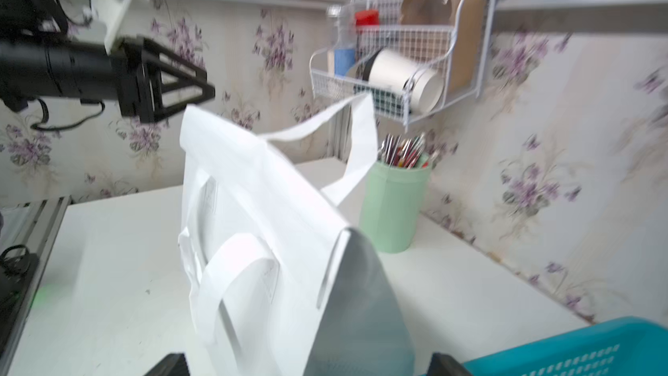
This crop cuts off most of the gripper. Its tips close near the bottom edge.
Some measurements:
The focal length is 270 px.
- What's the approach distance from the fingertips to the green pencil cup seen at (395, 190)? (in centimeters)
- Roughly 34.6 centimeters ahead of the tips.
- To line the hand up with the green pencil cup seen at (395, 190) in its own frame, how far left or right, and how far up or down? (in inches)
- Shift 5.7 inches to the right and 2.9 inches down.
